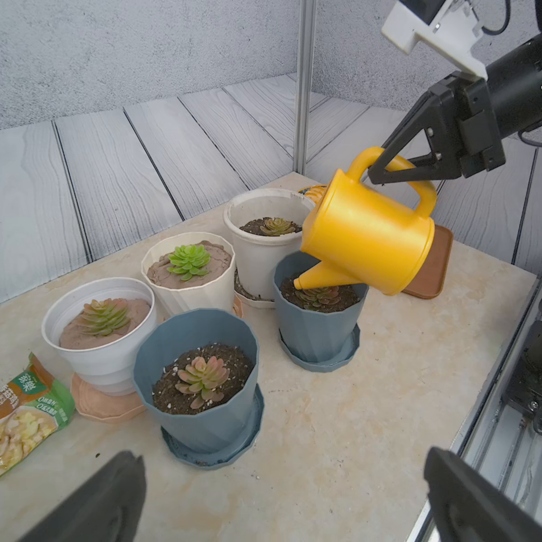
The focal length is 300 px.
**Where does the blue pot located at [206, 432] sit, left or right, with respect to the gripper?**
left

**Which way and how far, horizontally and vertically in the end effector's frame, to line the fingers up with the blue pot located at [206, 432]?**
left 7.2 centimeters, then down 18.0 centimeters

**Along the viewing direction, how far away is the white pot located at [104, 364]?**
36.0 centimeters

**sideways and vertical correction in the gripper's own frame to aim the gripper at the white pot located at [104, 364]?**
left 20.4 centimeters, then down 15.1 centimeters

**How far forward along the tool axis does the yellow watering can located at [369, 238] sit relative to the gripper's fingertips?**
23.3 centimeters

